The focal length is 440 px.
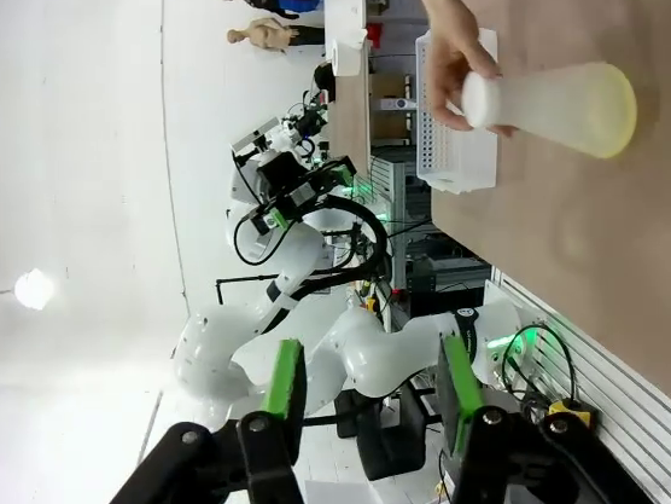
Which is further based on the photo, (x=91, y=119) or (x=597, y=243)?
(x=91, y=119)

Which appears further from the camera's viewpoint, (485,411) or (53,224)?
(53,224)

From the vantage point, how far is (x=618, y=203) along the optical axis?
417 millimetres

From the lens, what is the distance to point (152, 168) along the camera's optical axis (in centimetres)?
422.4

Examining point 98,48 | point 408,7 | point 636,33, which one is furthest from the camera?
point 98,48

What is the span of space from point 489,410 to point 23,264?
533.4 cm

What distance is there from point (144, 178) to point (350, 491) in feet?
12.452

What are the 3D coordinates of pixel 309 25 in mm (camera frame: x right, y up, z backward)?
(-301, 2433, -4285)

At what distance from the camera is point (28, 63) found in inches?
139.31

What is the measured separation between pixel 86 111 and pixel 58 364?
8.341 feet

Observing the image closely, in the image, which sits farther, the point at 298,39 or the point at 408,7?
the point at 298,39

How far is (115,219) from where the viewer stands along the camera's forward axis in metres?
4.247

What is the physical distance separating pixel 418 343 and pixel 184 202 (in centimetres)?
404.0

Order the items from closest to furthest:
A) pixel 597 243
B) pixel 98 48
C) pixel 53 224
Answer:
pixel 597 243 → pixel 98 48 → pixel 53 224

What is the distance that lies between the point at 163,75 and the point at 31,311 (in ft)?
10.017

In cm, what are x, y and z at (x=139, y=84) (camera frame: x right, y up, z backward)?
(-203.3, 170.7, -395.7)

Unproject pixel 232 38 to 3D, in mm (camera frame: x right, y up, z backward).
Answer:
(-1078, 2180, -4031)

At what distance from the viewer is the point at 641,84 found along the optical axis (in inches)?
13.81

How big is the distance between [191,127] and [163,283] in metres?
1.706

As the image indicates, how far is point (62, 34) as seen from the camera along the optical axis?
11.701 ft

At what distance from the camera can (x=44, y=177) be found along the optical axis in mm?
3911

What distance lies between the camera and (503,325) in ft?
2.854

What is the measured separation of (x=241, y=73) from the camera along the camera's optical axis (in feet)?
13.815
